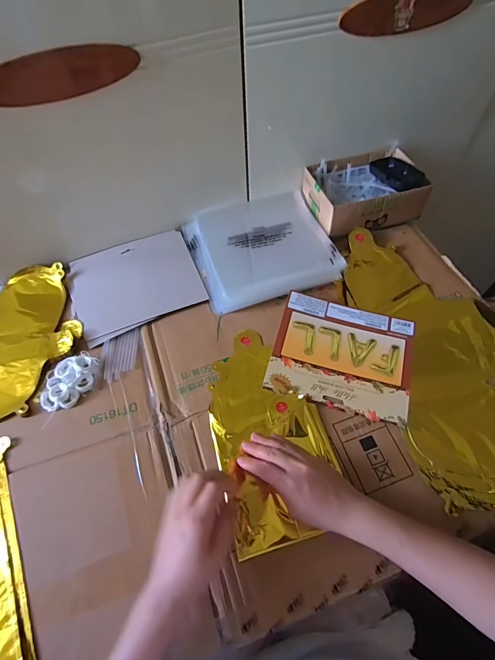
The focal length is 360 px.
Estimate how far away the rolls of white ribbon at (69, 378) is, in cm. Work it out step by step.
Edge pixels: (95, 357), (43, 409)
Physical size ≈ 10.2 cm
Size in pixels = √((95 - 43)² + (409 - 357)²) = 74 px
Distance = focal length × physical size / size in pixels = 360 × 10.2 / 74 = 49.6 cm
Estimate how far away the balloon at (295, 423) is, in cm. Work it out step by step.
Edge pixels: (247, 330), (291, 544)
Physical size ≈ 29.0 cm
Size in pixels = √((291 - 247)² + (544 - 330)²) = 218 px
Distance = focal length × physical size / size in pixels = 360 × 29.0 / 218 = 47.9 cm
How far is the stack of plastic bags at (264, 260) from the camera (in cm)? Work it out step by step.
Edge pixels: (197, 270), (325, 232)
Physical size ≈ 22.9 cm
Size in pixels = √((325 - 197)² + (270 - 232)²) = 134 px
Distance = focal length × physical size / size in pixels = 360 × 22.9 / 134 = 61.5 cm
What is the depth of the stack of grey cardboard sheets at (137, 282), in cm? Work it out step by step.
Edge pixels: (71, 311), (193, 260)
Physical size ≈ 22.0 cm
Size in pixels = √((193 - 71)² + (311 - 260)²) = 132 px
Distance = focal length × physical size / size in pixels = 360 × 22.0 / 132 = 60.0 cm
